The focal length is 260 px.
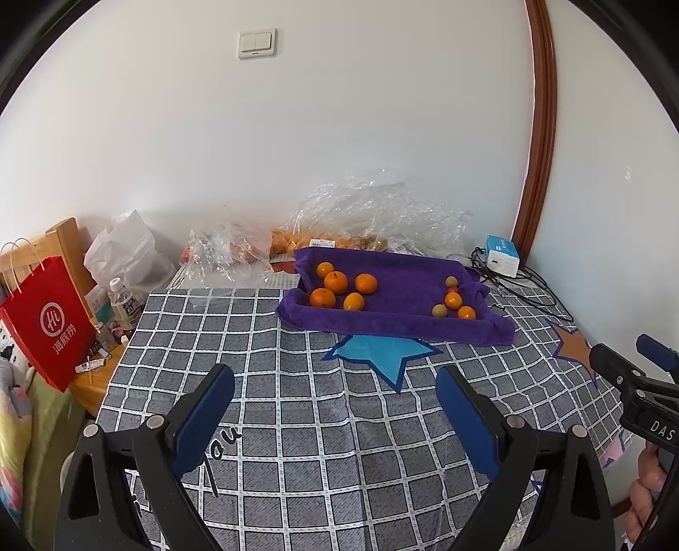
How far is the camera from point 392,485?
20.3 centimetres

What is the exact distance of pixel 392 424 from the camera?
0.866 feet

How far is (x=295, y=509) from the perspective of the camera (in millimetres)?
181

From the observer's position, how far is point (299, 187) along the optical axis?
1.928 feet

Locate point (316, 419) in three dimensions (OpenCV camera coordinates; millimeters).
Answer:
(-21, 139, 265)

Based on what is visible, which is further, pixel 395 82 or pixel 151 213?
pixel 151 213

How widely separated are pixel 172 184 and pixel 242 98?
278mm

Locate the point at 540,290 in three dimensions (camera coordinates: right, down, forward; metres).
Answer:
(0.530, -0.007, 0.525)

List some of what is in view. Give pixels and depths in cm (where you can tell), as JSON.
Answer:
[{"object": "grey checked cloth", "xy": [340, 424], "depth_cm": 26.1}, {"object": "purple towel tray", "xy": [399, 326], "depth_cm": 37.4}, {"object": "white plastic bag", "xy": [127, 250], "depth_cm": 45.6}, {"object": "small bottle", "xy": [123, 303], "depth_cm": 40.8}, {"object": "red paper bag", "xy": [47, 322]}, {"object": "light switch", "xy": [257, 43]}]

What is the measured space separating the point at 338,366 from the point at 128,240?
21.15 inches

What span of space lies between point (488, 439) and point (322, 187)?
1.855 feet

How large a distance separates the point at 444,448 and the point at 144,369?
15.57 inches

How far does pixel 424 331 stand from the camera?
0.375m

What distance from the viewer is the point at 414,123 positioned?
20.32 inches

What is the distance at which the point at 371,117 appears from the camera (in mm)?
506

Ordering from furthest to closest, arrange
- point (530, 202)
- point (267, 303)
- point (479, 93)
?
1. point (530, 202)
2. point (479, 93)
3. point (267, 303)

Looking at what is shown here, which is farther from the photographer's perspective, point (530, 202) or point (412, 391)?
point (530, 202)

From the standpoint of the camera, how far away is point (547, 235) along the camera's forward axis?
583 millimetres
